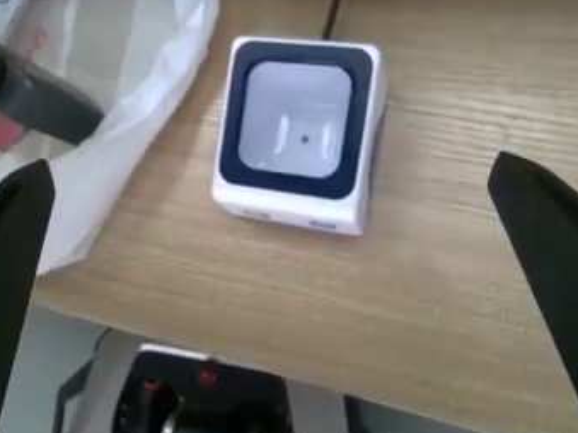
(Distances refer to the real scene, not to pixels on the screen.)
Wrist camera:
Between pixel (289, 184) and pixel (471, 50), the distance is 16.0cm.
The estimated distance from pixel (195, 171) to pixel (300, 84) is 11.8cm.
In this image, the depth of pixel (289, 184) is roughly 33.9cm.
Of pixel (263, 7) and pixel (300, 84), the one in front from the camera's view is pixel (300, 84).
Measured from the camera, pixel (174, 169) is 41.7cm away.
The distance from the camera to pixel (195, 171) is 41.3cm.
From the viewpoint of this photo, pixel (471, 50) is 38.6cm away.
